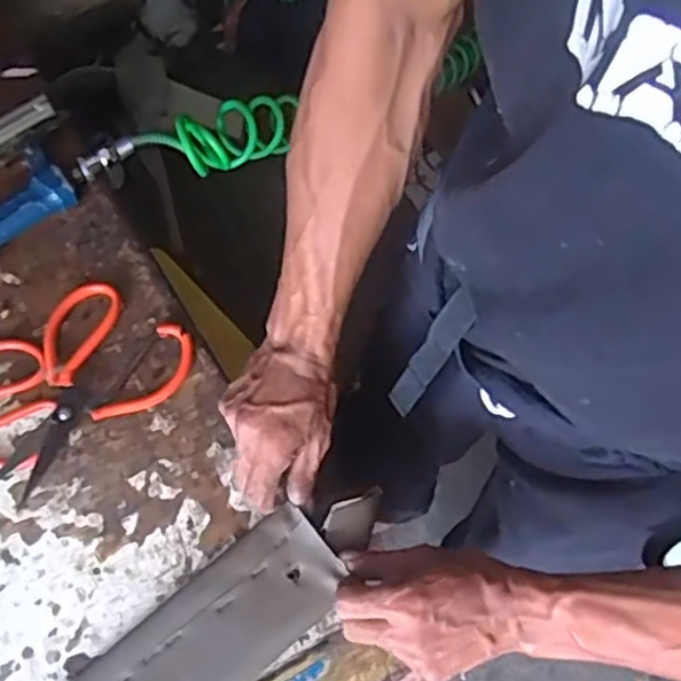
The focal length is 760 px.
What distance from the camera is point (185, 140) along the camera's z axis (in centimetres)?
70.5

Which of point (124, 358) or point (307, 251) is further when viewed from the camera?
point (124, 358)

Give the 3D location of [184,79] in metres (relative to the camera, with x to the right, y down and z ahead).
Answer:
(-0.314, -0.516, 1.514)

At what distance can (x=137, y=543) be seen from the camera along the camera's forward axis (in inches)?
23.15

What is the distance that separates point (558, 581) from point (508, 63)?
32.2 cm

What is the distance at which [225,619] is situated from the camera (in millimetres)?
551

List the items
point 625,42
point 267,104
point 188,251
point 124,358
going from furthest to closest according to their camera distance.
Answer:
point 188,251, point 267,104, point 124,358, point 625,42

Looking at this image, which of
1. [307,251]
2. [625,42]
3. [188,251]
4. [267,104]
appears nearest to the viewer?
[625,42]

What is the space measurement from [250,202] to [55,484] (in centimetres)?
92.4

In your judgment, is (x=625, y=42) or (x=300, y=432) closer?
(x=625, y=42)

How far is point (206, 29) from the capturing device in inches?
62.66

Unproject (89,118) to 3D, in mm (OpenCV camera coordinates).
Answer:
(-458, -403, 1370)

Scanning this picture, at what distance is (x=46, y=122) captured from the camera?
0.679 metres

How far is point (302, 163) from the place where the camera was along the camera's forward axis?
1.602ft

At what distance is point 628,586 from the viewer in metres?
0.457

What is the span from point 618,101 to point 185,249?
1.216 metres

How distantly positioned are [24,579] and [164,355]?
0.213 meters

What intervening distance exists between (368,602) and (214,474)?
17.4cm

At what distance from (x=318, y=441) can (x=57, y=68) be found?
4.062 feet

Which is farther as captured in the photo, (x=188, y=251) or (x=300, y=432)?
(x=188, y=251)

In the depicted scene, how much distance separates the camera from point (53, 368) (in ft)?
2.012

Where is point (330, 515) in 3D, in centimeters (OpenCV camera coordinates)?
(-0.8, 13.4, 57.5)

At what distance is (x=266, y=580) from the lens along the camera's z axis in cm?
56.2
